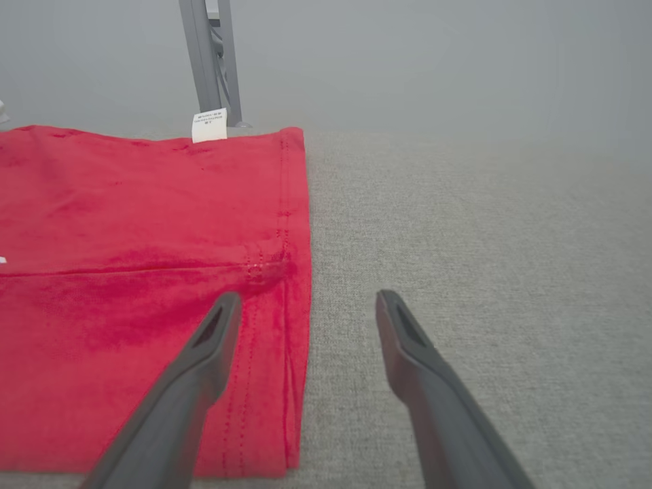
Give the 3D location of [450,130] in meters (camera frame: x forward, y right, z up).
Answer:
(0.630, 0.221, 0.202)

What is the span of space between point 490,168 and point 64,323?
0.28m

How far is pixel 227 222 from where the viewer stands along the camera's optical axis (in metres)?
0.17

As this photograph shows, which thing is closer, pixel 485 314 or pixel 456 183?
pixel 485 314

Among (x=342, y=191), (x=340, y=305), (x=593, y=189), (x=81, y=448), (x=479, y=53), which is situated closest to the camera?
(x=81, y=448)

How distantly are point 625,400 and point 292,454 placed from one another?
129mm

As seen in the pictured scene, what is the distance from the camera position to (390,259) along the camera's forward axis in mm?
175

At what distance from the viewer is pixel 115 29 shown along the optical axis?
51.5 cm

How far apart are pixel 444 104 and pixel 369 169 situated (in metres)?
0.43

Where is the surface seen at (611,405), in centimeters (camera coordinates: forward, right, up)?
(12.6, 10.8, -6.1)

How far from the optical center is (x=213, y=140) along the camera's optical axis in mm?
240

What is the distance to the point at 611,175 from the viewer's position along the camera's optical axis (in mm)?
281

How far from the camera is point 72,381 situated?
4.21 inches

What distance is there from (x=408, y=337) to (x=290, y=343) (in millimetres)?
55

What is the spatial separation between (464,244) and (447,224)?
19 millimetres

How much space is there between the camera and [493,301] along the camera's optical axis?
0.524ft

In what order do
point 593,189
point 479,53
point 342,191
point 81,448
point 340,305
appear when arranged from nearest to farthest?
point 81,448
point 340,305
point 342,191
point 593,189
point 479,53

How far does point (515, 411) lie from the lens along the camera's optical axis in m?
0.12

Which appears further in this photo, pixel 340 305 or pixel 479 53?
pixel 479 53

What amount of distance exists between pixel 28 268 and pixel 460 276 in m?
0.20

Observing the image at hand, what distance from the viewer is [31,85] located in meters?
0.56

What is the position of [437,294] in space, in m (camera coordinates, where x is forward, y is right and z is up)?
(0.160, 0.052, -0.024)

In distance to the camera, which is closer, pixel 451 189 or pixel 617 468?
pixel 617 468
